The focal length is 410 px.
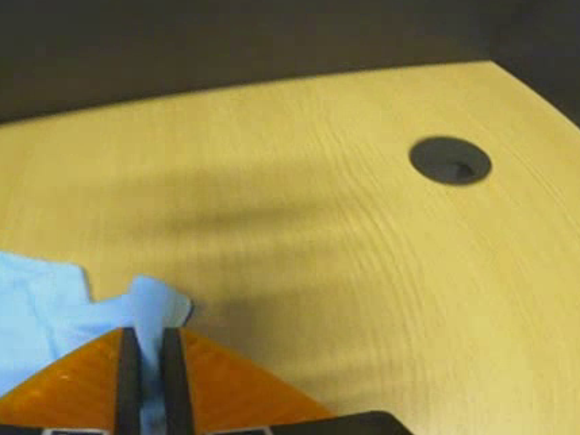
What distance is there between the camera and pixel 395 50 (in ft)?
1.227

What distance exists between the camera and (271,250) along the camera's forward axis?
22.8 cm

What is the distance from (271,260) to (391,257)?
0.071 meters

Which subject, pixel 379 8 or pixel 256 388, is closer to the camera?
pixel 256 388

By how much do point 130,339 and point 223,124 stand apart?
0.216 meters

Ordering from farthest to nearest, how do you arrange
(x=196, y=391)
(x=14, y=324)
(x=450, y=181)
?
(x=450, y=181) > (x=14, y=324) > (x=196, y=391)

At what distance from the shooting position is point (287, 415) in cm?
9.2

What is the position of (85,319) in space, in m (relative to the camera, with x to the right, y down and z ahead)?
(-0.096, 0.059, 0.177)

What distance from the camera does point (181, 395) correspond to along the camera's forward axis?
0.320ft

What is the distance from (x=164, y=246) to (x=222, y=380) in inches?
5.19

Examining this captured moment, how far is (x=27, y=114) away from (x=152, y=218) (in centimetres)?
19.1

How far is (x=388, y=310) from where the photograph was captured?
20.7cm

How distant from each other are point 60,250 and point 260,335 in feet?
0.427

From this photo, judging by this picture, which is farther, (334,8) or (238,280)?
(334,8)

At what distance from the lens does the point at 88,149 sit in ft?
0.902

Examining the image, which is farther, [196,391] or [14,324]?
[14,324]

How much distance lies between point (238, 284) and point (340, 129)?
16.2cm

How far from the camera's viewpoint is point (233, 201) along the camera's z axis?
0.249m

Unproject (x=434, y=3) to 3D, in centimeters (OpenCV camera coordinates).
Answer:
(17.3, -22.7, 33.3)

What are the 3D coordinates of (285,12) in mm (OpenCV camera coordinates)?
(10, -188, 300)

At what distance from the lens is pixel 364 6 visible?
31.6 cm

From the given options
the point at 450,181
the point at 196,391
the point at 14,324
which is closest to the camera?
the point at 196,391

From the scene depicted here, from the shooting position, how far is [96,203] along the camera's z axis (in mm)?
240
